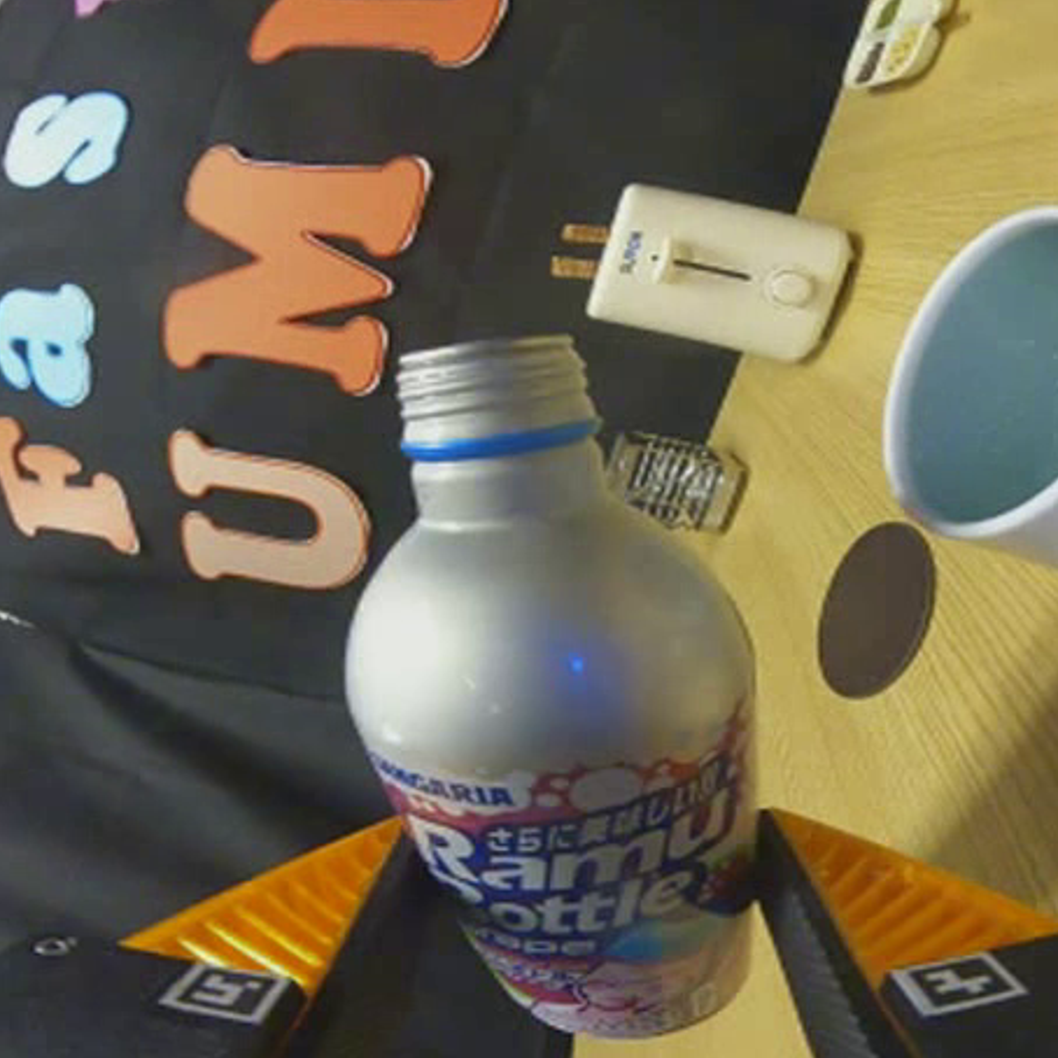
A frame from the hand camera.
1. What gripper opening do I need for the bottle, in mm? Number only.
62
2. Report the depth value at the bottle. [mm] Number only.
100
